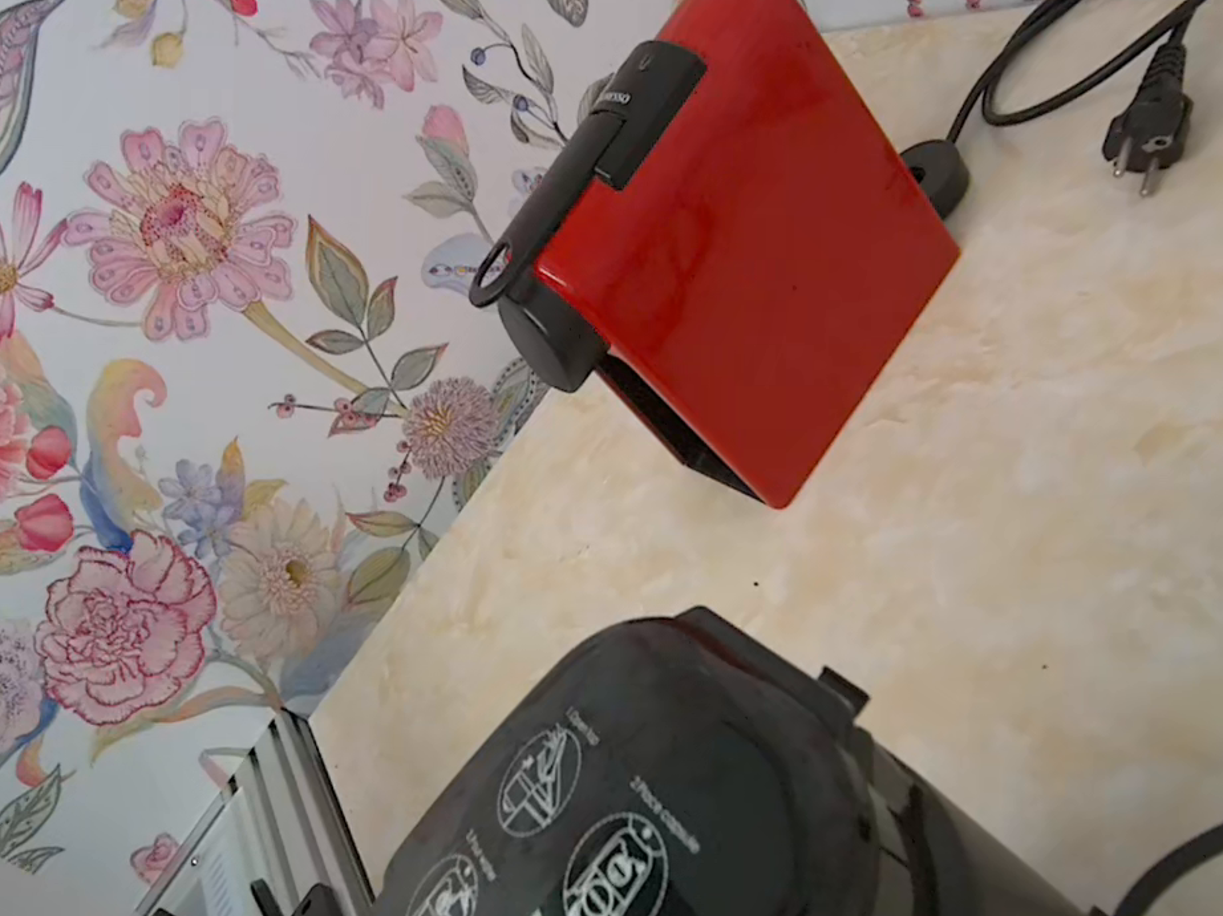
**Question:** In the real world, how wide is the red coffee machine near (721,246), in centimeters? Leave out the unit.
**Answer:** 21.3

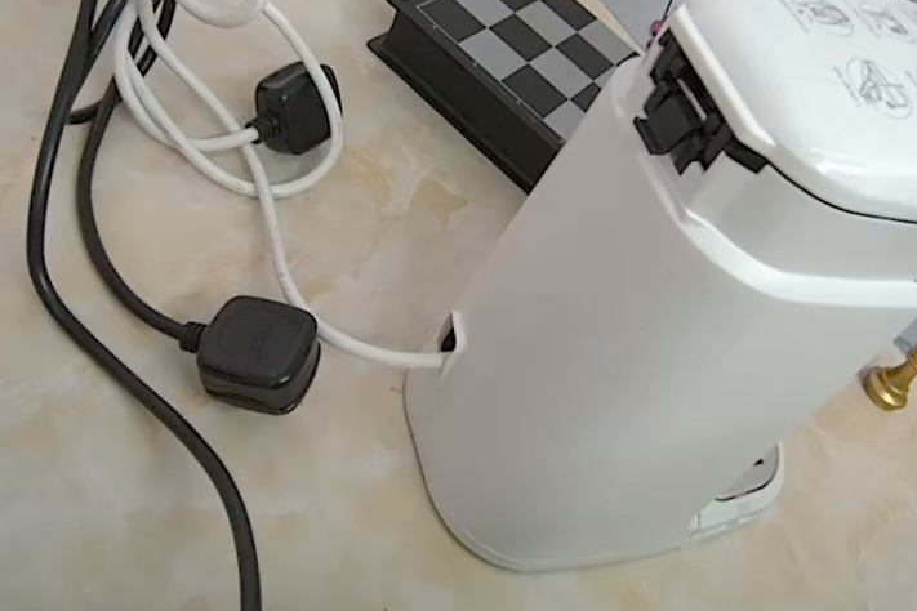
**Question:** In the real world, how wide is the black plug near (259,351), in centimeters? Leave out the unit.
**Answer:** 4.9

